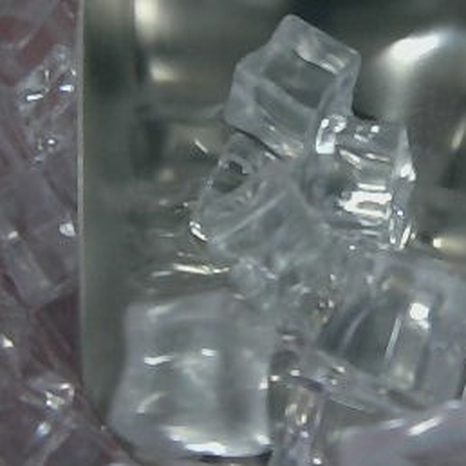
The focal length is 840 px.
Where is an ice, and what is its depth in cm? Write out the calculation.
Location: (293, 82)
Edge pixels: (244, 57), (333, 113)
Span in pixels = sqrt((333 - 244)^2 + (113 - 57)^2) = 105 px
Real span ≈ 2.3 cm
Distance from the camera = focal length * real span / span in pixels = 840 * 2.3 / 105 = 18.4 cm
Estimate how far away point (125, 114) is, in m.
0.176
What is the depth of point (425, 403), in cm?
15.6
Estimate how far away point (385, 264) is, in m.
0.168
